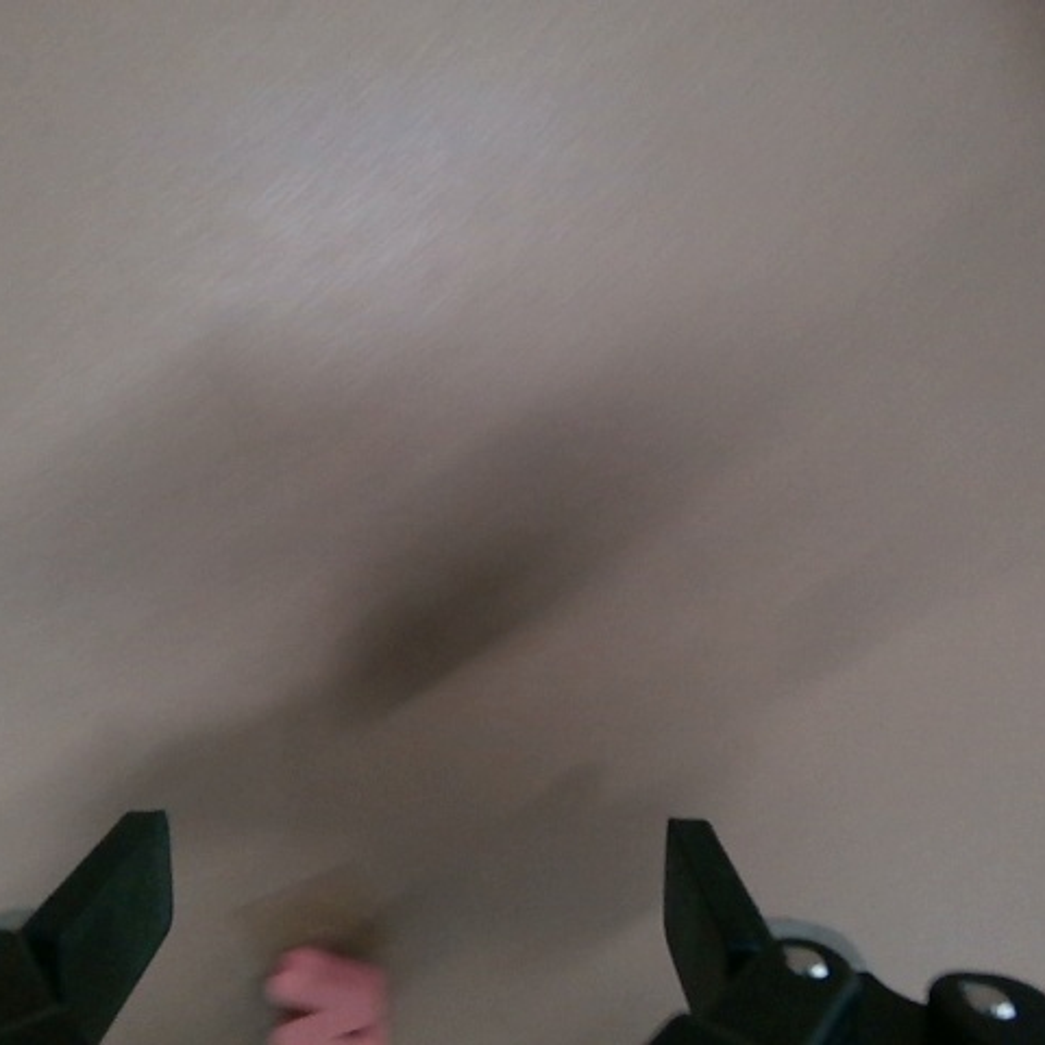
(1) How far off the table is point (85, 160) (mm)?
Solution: Approximately 0 mm.
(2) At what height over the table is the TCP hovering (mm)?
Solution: Approximately 27 mm.
